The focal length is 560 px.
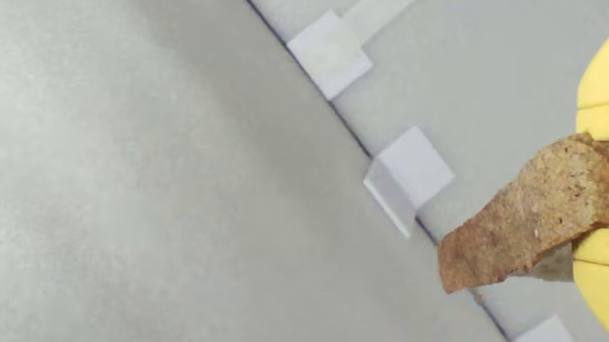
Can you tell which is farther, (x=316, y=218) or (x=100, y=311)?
(x=316, y=218)

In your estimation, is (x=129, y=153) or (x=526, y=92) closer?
(x=129, y=153)

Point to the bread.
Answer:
(562, 209)

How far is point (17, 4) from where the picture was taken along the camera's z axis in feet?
1.403

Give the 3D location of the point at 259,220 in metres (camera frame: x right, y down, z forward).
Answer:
(-0.038, 0.041, 0.463)

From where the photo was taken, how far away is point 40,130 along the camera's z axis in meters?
0.401

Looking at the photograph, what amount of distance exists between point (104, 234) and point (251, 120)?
0.578 feet

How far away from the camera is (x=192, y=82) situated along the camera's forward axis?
485mm

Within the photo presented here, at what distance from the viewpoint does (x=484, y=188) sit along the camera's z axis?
63.2 centimetres

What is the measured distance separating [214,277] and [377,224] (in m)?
0.194

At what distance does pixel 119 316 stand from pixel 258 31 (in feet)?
1.048

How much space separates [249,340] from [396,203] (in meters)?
0.241

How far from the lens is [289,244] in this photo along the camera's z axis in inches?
18.56

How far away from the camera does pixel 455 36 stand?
0.615 meters

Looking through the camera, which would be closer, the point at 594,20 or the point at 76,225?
the point at 76,225

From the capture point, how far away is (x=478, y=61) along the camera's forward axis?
0.621 m

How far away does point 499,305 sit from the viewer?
25.23 inches

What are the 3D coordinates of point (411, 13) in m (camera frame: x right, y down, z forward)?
(0.111, -0.165, 0.604)
